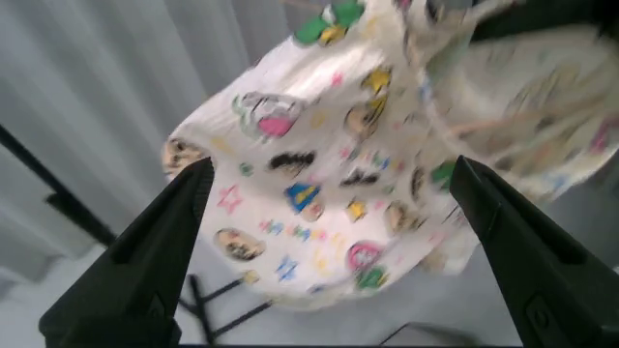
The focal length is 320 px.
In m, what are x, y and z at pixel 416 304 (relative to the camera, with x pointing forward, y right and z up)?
(1.083, 0.375, -0.446)

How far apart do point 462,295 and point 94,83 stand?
4.816ft

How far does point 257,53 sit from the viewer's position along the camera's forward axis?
4.121ft

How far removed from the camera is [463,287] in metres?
1.097

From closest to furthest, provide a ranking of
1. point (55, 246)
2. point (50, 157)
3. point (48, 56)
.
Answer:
point (48, 56) → point (50, 157) → point (55, 246)

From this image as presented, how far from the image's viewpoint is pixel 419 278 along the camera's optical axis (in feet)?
3.722

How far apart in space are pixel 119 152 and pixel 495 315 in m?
1.500

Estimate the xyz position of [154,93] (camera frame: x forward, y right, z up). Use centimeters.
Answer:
(120.2, -58.5, 31.2)

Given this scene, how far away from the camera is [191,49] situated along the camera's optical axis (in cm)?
115.0

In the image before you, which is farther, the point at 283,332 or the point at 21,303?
the point at 21,303

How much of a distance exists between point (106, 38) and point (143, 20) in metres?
0.130

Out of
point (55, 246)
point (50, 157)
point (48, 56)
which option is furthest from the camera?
point (55, 246)

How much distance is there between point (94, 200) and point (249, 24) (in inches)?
37.71

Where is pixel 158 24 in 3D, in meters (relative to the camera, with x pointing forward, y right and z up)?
(1.068, -0.508, 0.511)

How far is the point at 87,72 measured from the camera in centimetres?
105.7

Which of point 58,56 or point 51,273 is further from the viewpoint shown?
point 51,273

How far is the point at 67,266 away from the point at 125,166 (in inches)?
21.26

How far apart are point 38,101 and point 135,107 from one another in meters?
0.287

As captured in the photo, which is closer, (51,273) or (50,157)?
(50,157)

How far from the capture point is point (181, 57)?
1.154 m

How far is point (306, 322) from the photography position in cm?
109.3

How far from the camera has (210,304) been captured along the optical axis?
1.180 metres

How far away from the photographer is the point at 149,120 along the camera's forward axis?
1.239m
